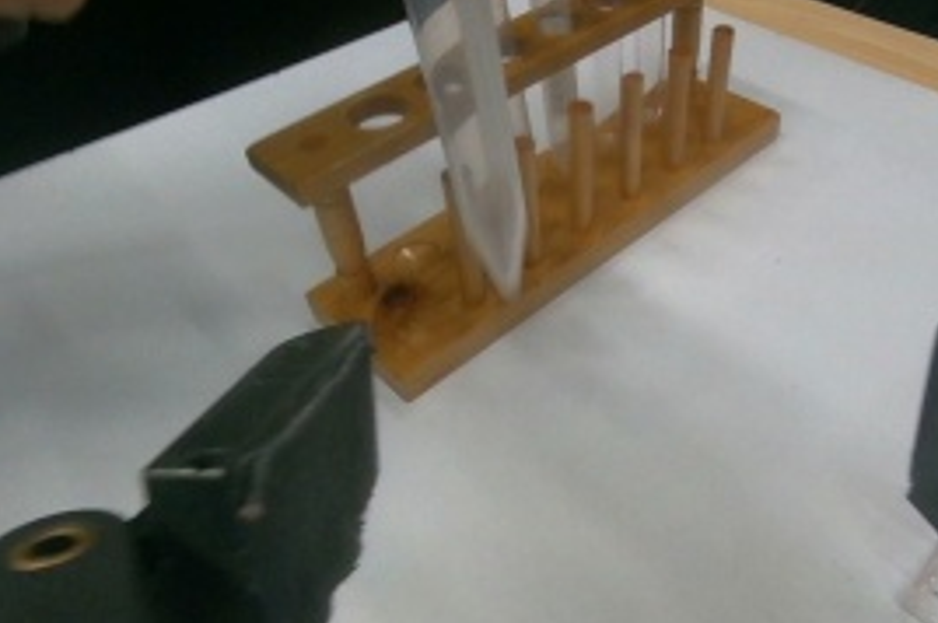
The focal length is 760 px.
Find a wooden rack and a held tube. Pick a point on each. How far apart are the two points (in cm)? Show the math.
Wooden rack: at (565, 208), depth ~ 33.4 cm
Held tube: at (467, 103), depth ~ 15.3 cm
Gap across the image ~ 2.1 cm
Depth gap = 33.4 - 15.3 = 18.1 cm
Total distance = sqrt(gap across the image**2 + depth gap**2) = sqrt(2.1**2 + 18.1**2) = 18.2 cm
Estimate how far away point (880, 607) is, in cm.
22.3
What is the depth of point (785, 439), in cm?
26.6
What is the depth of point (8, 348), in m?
0.32
